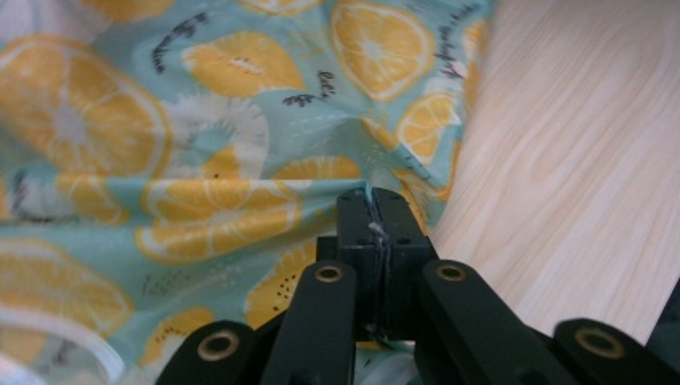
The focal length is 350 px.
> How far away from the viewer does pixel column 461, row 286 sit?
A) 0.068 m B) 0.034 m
A)
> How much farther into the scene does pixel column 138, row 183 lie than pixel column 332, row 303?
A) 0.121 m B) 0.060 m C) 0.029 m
B)
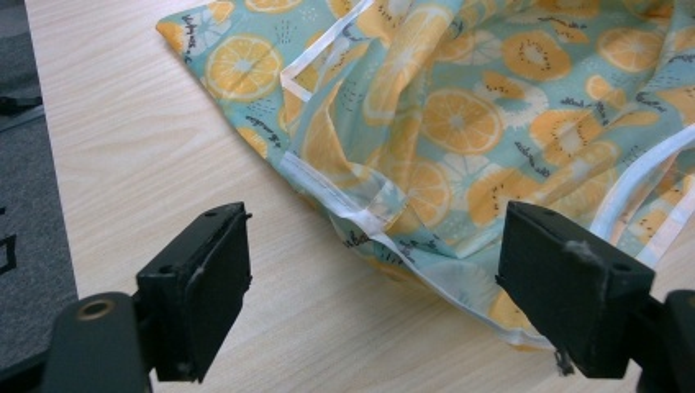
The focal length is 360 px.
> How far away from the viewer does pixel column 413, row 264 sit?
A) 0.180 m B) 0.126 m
B)
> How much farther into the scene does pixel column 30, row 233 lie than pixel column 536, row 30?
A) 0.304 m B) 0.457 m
B)
